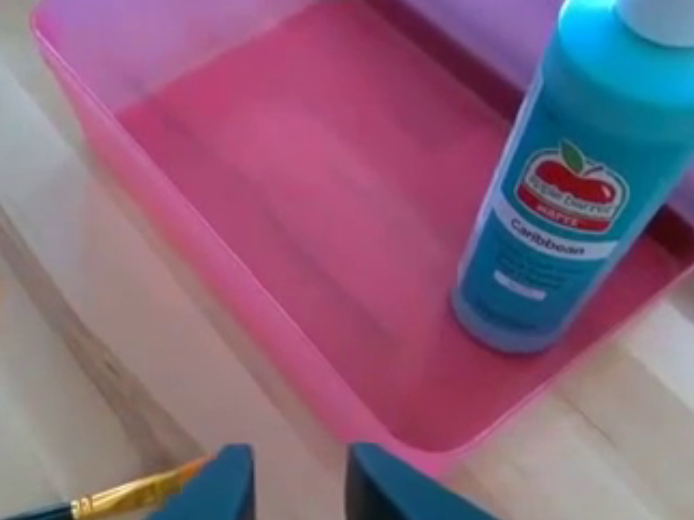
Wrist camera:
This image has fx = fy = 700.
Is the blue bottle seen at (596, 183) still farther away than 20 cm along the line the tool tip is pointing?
no
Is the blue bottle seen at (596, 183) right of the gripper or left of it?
right
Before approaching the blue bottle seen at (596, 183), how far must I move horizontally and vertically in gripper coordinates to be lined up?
8.7 cm to the right / 3.3 cm up
